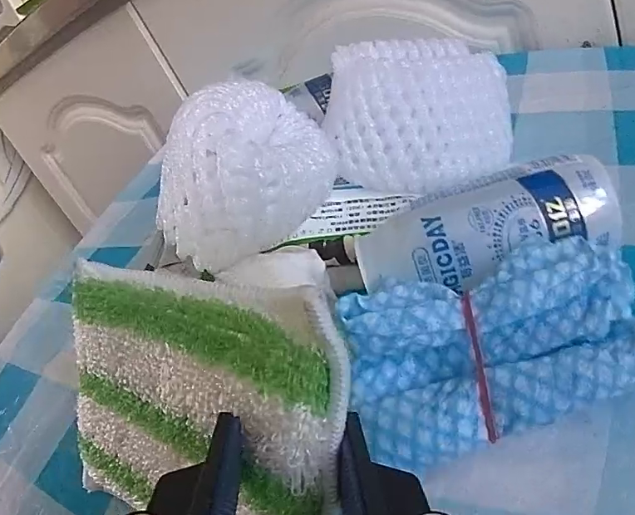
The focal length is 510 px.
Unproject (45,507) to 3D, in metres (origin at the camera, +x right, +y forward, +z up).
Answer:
(-0.122, 0.187, -0.110)

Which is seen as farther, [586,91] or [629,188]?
[586,91]

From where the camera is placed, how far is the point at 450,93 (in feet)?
0.678

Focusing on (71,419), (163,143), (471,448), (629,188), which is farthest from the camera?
(163,143)

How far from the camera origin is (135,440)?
5.80 inches

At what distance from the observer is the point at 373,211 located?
214 mm

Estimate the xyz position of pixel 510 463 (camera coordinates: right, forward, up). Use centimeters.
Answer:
(5.8, 13.4, -5.9)

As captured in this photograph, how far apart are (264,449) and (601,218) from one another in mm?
128

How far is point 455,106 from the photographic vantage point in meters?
0.207

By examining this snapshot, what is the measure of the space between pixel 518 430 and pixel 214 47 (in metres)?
0.430

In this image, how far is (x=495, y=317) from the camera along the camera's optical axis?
5.43 inches

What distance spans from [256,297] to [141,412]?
0.198 ft

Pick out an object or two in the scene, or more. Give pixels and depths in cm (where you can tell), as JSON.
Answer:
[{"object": "small plastic bottle", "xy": [489, 234], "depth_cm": 15.7}, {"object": "green-and-white striped cloth", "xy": [199, 374], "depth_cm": 12.7}, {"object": "red band", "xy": [480, 371]}]

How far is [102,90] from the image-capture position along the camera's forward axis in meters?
0.547

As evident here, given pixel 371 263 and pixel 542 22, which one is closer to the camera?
pixel 371 263

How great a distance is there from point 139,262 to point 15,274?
2.086 feet

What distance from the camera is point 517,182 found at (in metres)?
0.163

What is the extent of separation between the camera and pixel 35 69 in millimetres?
561
